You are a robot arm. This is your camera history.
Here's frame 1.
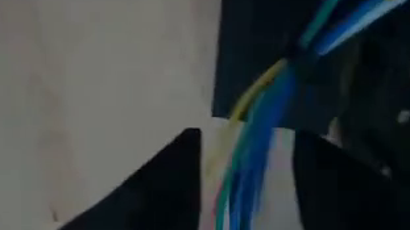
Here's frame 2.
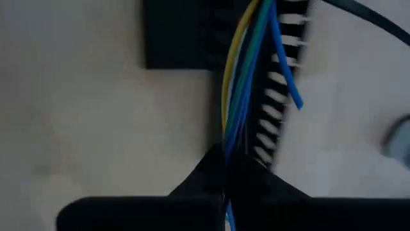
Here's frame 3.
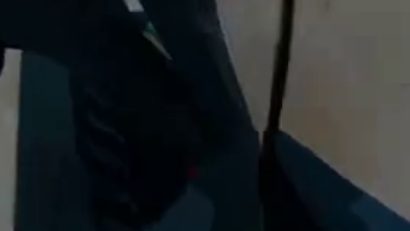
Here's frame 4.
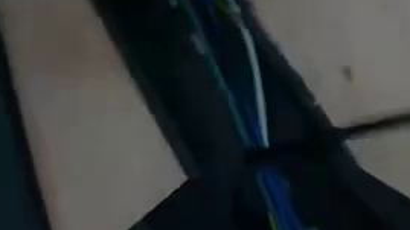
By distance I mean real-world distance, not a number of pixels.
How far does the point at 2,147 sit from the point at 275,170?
127 mm
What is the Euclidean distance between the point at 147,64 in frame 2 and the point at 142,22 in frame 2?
30 mm
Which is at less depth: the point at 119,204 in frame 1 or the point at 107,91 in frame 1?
the point at 119,204 in frame 1
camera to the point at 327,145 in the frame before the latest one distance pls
178 mm
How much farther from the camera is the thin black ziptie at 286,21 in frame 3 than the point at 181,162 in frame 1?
120 mm
